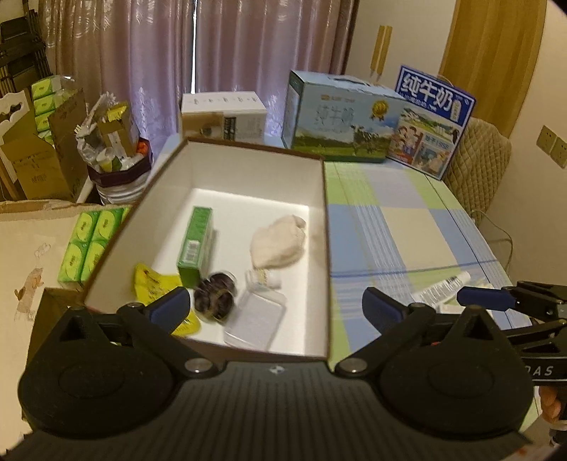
The white tube at (x=442, y=288) vs the white box at (x=223, y=115): is the first one nearer the camera? yes
camera to the yellow packet at (x=152, y=284) distance pls about 31.5 cm
What's the distance to the small white bottle at (x=263, y=278) from the camera position? about 34.5 cm
I need to know: is the cluttered tub at (x=113, y=152) over 50 cm from the camera? yes
